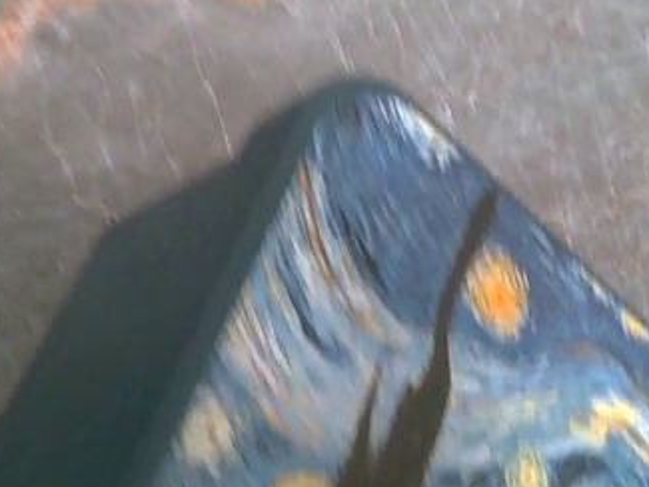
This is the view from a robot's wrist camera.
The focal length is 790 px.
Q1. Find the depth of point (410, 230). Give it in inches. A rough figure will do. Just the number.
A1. 4

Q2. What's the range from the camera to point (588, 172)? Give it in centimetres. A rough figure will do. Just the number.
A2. 28

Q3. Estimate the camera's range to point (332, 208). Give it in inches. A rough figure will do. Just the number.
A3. 4

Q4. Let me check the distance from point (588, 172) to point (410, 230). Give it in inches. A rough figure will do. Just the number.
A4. 7

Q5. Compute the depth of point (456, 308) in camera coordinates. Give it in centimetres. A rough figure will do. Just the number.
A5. 11

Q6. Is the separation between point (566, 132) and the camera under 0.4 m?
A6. Yes.

